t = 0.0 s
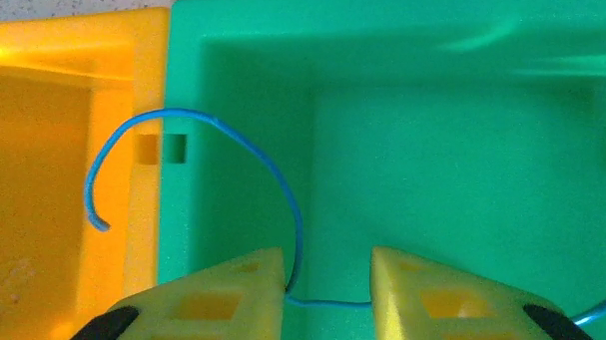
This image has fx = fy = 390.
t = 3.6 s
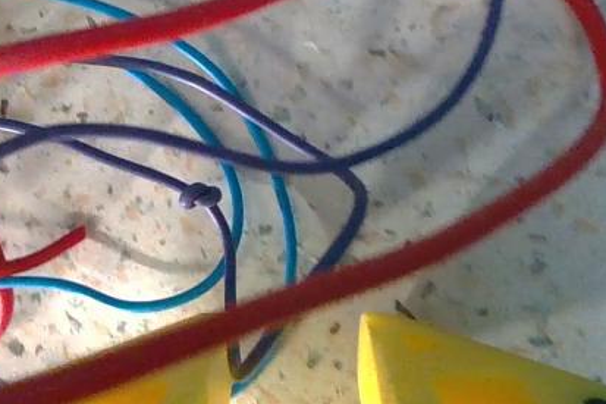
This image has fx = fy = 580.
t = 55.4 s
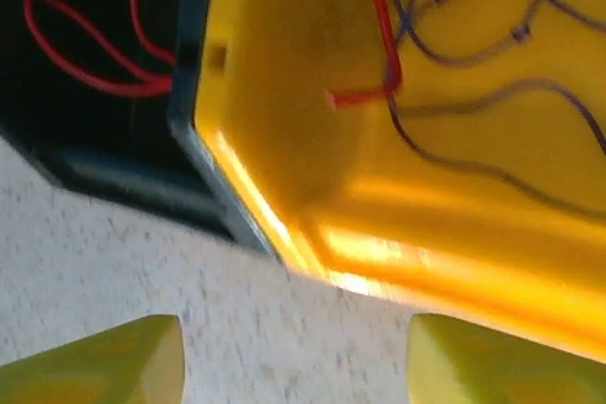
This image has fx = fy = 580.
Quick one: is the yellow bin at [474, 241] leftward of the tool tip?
No

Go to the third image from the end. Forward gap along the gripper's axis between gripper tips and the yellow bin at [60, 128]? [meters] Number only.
0.089

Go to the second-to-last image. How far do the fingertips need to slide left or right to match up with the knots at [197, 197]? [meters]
left: 0.017

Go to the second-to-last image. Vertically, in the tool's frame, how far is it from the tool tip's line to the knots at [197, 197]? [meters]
up: 0.018

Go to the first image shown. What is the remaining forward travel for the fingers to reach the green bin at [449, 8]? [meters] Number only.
0.007

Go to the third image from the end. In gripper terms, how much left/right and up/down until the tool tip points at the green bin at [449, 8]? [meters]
right: 0.023 and up: 0.059

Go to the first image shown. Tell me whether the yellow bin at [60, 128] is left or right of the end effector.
left

